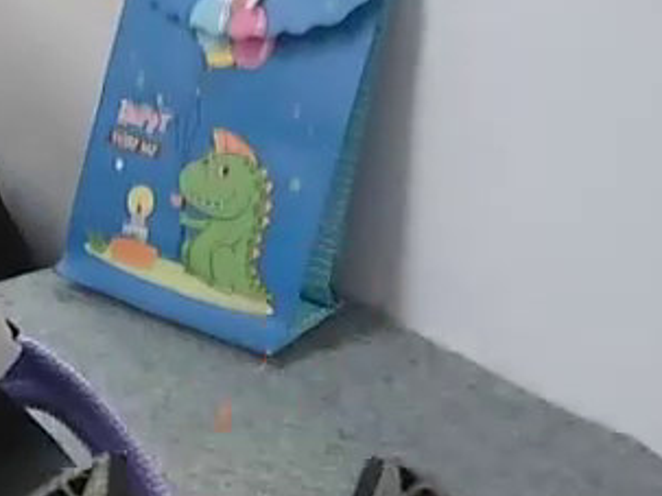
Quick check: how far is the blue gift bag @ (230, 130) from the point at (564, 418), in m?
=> 0.248 m
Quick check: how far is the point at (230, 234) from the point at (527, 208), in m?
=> 0.172 m
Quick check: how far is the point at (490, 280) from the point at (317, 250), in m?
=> 0.098 m
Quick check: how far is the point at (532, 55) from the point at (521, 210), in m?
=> 0.082 m
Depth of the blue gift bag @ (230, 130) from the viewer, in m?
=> 0.596 m
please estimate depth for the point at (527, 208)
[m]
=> 0.554 m
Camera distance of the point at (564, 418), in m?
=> 0.541 m
